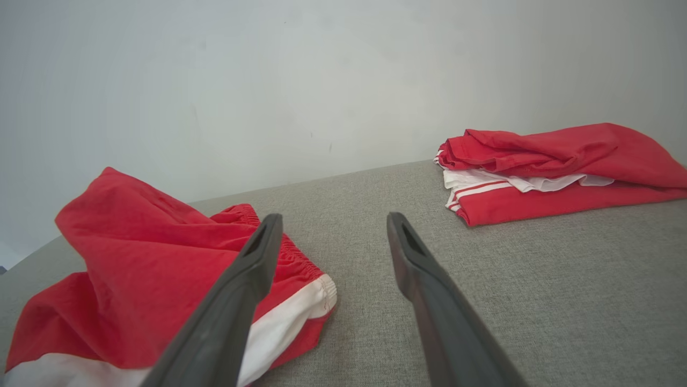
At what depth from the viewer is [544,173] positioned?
0.23 metres

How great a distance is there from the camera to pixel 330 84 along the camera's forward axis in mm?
492

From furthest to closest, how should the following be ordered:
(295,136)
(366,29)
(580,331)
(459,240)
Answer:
1. (295,136)
2. (366,29)
3. (459,240)
4. (580,331)

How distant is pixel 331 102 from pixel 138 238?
0.41m

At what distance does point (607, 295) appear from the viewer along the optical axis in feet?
0.53

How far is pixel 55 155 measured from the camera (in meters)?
0.61

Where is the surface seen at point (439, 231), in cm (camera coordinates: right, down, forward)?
(8.8, 3.5, 24.0)

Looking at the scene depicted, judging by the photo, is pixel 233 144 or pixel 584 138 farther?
pixel 233 144

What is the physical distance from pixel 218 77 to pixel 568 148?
21.53 inches

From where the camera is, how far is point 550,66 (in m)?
0.44

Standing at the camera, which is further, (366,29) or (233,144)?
(233,144)

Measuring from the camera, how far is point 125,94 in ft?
1.73

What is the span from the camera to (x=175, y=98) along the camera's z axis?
0.52 meters

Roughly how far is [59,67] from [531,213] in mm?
851

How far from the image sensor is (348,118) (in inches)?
20.44

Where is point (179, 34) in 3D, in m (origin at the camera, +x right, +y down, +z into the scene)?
(-0.297, -0.291, 0.469)

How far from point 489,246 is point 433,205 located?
0.241ft

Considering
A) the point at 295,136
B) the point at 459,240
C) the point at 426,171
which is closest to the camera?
the point at 459,240

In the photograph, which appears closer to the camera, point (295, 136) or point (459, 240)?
point (459, 240)

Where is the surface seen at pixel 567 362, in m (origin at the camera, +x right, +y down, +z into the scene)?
(0.123, 0.092, 0.137)

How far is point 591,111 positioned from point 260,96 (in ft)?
2.05

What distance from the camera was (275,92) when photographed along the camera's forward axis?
1.656 ft

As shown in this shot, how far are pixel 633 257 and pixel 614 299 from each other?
0.05 meters
